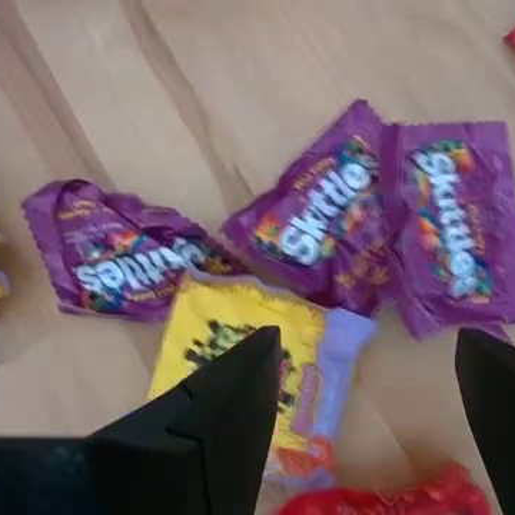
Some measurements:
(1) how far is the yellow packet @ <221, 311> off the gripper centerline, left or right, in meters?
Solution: Left by 0.048 meters.
